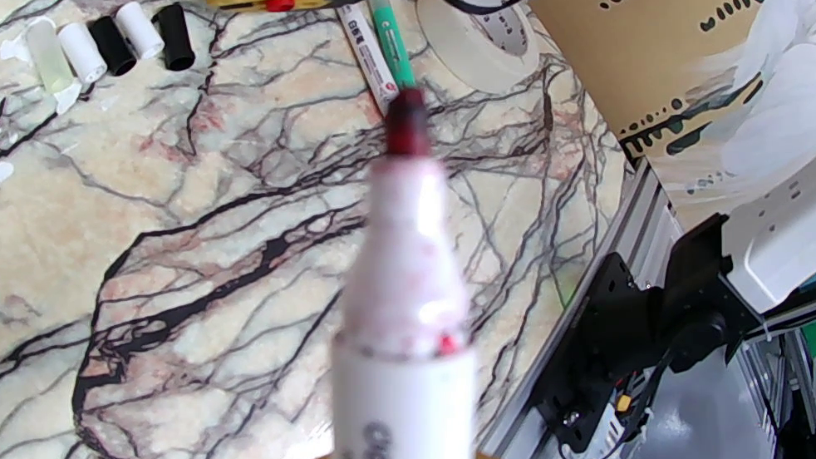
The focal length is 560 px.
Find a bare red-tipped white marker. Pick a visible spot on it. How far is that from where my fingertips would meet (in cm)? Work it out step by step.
Where the fingertips would meet: pixel (370, 451), depth ≈ 9.2 cm
Bare red-tipped white marker: pixel (401, 394), depth ≈ 4.8 cm
Ahead = object depth - fingertip depth = 4.8 - 9.2 = -4.4 cm
Right of the fingertips ≈ 0.5 cm
Down from the fingertips ≈ -2.8 cm
Distance = √(ahead² + right² + down²) = √((-4.4)² + 0.5² + (-2.8)²) = 5.2 cm
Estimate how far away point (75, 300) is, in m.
0.20
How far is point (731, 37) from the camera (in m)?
0.53
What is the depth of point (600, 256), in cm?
48.7
